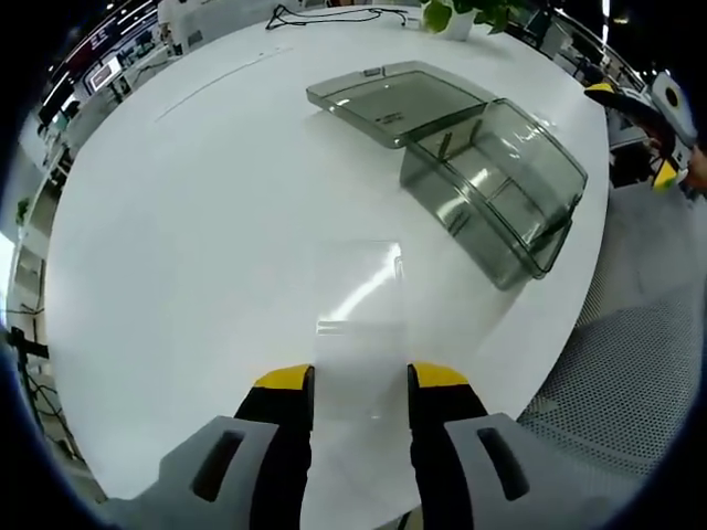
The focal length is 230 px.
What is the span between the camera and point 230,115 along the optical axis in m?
0.203

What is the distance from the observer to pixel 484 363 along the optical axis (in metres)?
0.125

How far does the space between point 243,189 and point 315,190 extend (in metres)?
0.061

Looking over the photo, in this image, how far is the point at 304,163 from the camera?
0.565ft

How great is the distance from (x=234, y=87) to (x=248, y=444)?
0.389 m

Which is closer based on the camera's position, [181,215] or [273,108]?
[181,215]

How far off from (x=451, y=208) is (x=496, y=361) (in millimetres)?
106

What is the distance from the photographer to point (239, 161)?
0.573 feet

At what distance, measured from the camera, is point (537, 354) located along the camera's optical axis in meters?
0.125

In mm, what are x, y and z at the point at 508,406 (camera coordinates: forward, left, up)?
(113, -104, -99)

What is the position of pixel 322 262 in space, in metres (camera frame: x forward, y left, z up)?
(0.145, 0.023, 0.001)

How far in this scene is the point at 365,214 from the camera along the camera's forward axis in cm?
15.7

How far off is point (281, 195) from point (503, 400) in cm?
21.7

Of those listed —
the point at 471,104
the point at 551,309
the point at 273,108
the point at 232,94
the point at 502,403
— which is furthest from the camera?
the point at 232,94

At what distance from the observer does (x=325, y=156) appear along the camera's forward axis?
17.5cm

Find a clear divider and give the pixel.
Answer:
[359, 289]

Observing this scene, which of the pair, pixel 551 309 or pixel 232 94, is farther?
pixel 232 94

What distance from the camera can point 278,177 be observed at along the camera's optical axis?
0.168m

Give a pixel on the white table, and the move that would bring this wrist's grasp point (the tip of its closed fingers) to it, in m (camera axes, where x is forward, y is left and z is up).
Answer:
(199, 221), offset (0.039, 0.132, 0.093)
